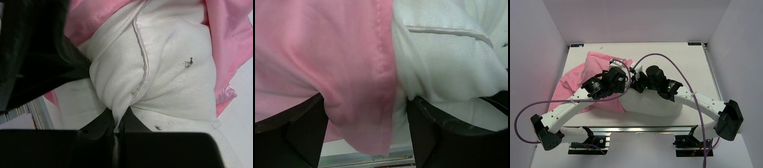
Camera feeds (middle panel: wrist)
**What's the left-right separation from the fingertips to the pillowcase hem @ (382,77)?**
1.0 centimetres to the right

